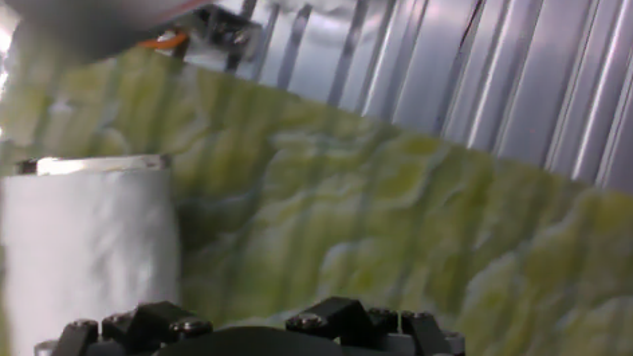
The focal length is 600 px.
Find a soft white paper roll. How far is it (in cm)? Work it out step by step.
Location: (87, 226)
Opposite edges: (5, 274), (179, 259)
Size in pixels = √((179 − 5)² + (274 − 259)²) = 175 px
True size ≈ 9.6 cm
Depth = focal length × true size / size in pixels = 600 × 9.6 / 175 = 32.9 cm
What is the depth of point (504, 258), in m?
0.441
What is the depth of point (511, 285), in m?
0.442
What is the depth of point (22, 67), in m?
0.440
